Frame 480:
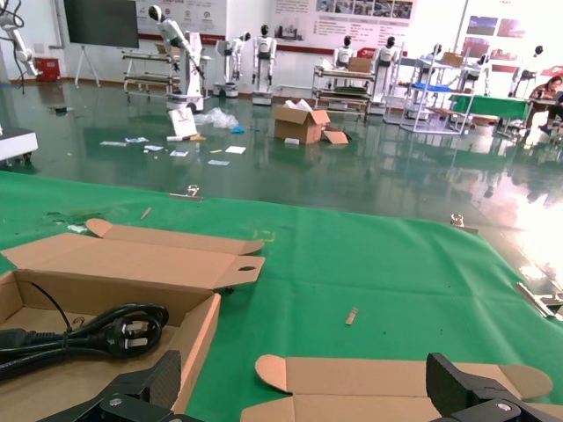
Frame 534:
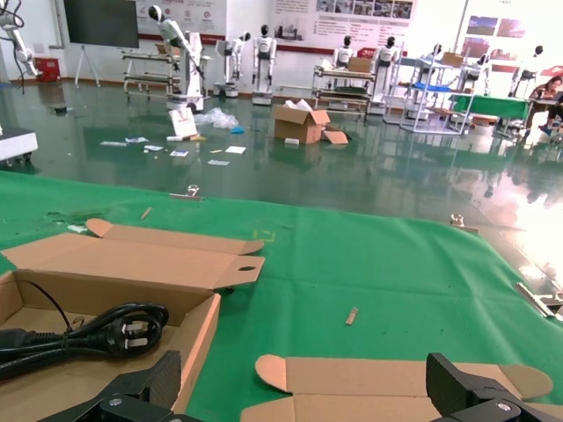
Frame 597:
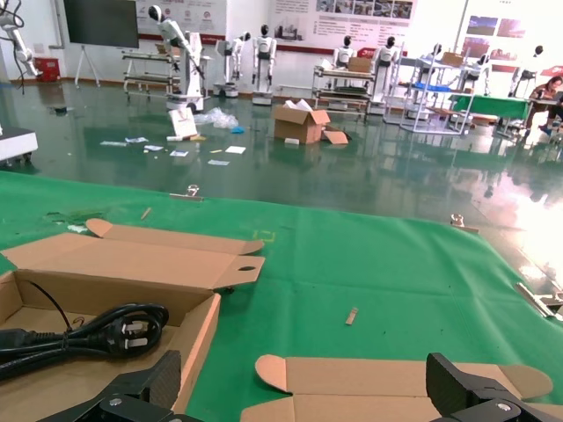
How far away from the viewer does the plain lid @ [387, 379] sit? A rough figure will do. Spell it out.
Thirty-six centimetres.
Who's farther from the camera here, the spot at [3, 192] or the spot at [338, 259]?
The spot at [3, 192].
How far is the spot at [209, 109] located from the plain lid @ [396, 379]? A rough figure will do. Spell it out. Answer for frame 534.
Five hundred thirty-nine centimetres.
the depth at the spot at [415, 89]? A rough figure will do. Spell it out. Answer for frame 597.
Five hundred fifteen centimetres.
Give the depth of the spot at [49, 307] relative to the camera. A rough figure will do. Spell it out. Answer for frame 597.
Forty-one centimetres.
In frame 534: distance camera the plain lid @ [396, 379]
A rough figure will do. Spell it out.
Thirty-six centimetres.
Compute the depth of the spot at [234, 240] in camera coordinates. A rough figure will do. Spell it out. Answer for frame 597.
Sixty centimetres.
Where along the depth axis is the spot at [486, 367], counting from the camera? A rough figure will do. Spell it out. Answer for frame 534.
Thirty-eight centimetres.
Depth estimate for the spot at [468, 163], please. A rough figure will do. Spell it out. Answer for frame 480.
Four hundred four centimetres.
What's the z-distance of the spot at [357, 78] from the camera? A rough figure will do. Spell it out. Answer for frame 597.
Five hundred forty centimetres.
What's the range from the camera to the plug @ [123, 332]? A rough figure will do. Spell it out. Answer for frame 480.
Thirty-four centimetres.
